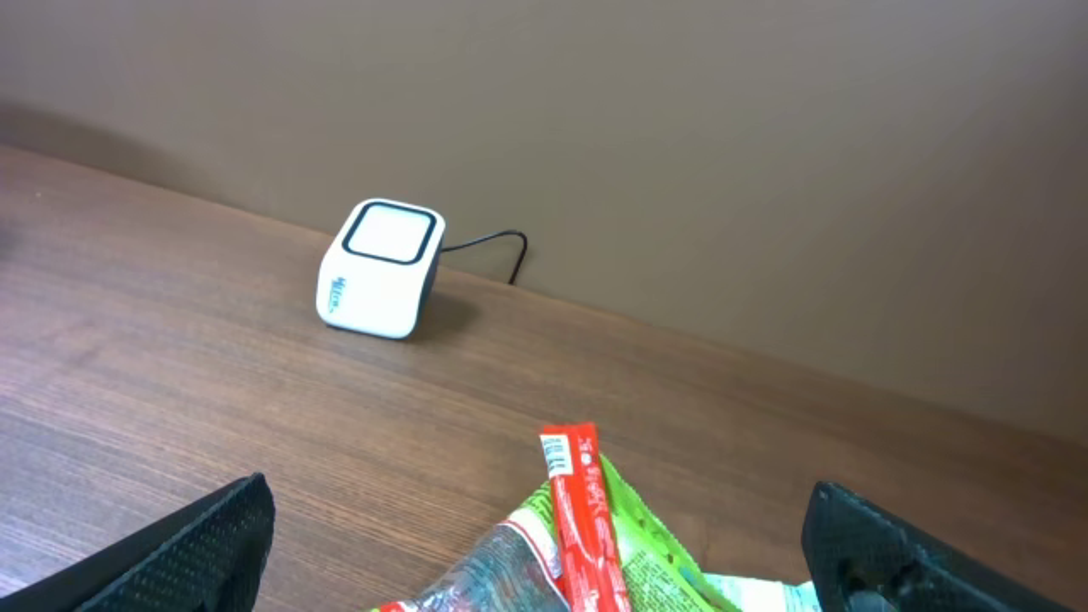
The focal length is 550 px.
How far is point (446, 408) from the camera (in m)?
0.419
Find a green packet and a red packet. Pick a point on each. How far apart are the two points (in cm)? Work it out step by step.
Green packet: pixel (507, 575), depth ≈ 26.5 cm
Red packet: pixel (595, 585), depth ≈ 25.6 cm
Difference across the image ≈ 4.2 cm
Depth difference = 26.5 - 25.6 = 0.9 cm
Distance = √(difference across the image² + depth difference²) = √(4.2² + 0.9²) = 4.3 cm
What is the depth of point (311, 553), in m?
0.286
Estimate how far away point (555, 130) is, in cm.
57.0
